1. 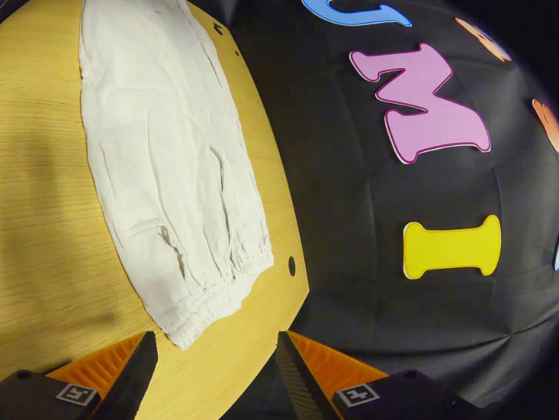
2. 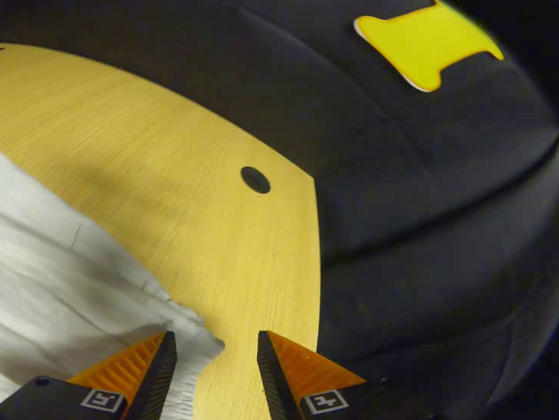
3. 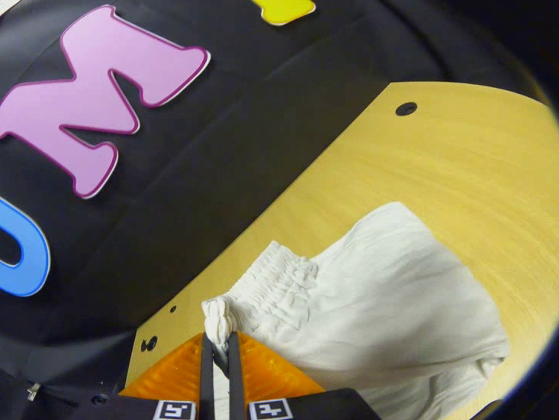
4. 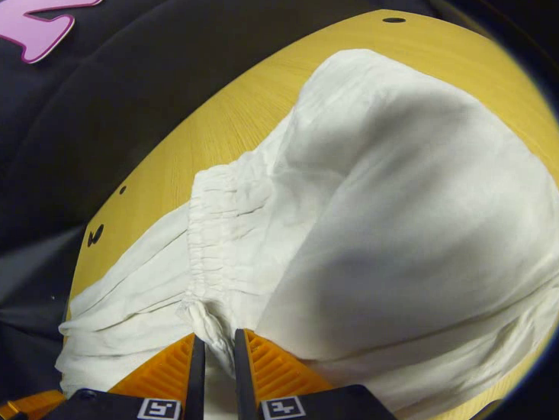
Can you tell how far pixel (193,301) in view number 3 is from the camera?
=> about 46.7 cm
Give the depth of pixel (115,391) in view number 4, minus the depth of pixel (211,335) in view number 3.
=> -7.5 cm
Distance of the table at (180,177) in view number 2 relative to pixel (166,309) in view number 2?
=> about 18.6 cm
